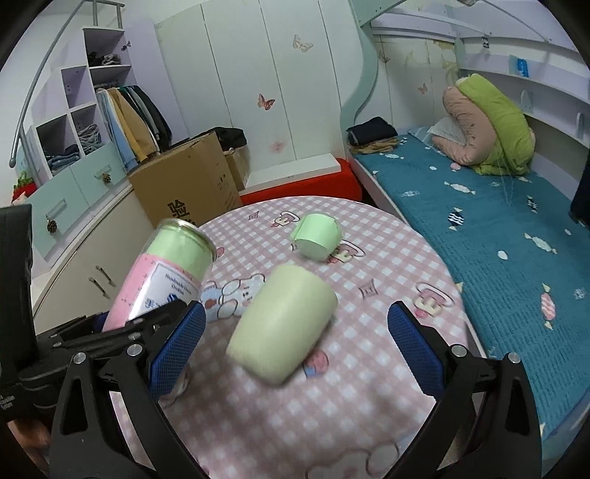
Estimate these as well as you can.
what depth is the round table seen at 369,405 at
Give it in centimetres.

16.0 centimetres.

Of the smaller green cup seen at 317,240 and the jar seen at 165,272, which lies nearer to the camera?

The jar.

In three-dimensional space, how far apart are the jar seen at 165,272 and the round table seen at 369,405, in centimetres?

20.9 centimetres.

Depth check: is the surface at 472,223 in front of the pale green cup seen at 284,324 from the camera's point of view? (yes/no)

No.

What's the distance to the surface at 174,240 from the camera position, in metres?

0.167 metres.

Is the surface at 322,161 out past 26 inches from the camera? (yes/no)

Yes.

